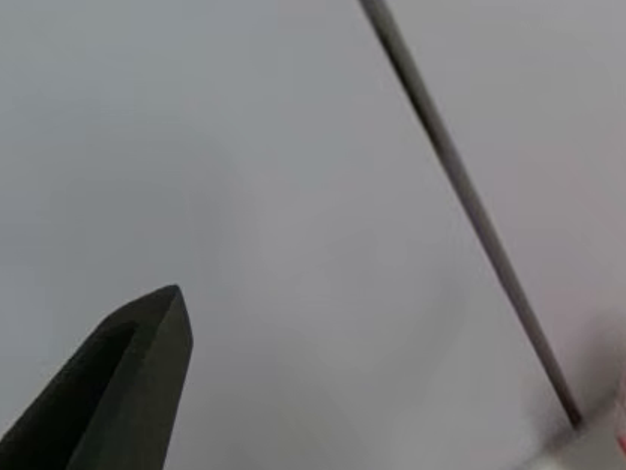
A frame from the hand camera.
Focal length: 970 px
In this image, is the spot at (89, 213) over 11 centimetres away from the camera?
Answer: yep
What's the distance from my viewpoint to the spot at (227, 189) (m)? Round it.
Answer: It's about 0.28 metres away.
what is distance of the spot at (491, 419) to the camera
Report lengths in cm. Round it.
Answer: It's 38 centimetres away.
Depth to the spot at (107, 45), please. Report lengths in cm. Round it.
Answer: Depth: 24 centimetres.
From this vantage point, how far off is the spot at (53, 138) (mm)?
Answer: 251 millimetres.
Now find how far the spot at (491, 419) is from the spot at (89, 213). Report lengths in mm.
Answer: Close to 188 millimetres.
